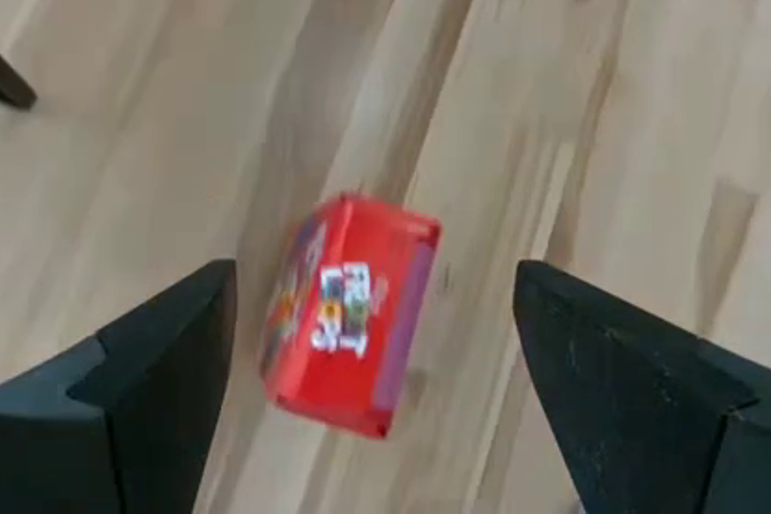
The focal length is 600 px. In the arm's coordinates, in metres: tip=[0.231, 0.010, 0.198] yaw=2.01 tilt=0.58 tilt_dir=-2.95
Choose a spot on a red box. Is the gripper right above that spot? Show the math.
Red box: at (350, 312)
Where the gripper would land: (320, 300)
Error right in the picture ≈ 0.009 m
Error up in the picture ≈ -0.003 m
Picture right, in the arm's axes = (cos(yaw), sin(yaw)) = (cos(2.01), sin(2.01)) = (-0.425, 0.905)
Picture up, in the arm's axes = (-sin(yaw), cos(yaw)) = (-0.905, -0.425)
Move = error right · picture right + error up · picture up = 0.009 · (-0.425, 0.905) + (-0.003) · (-0.905, -0.425) = (-0.001, 0.009) m
Target = tip + move = (0.231, 0.010) + (-0.001, 0.009) = (0.230, 0.019) m
Length of the move = √((-0.001)² + 0.009²) = 0.009 m
Lined up (within 0.02 m)? 0.009 < 0.02, so yes
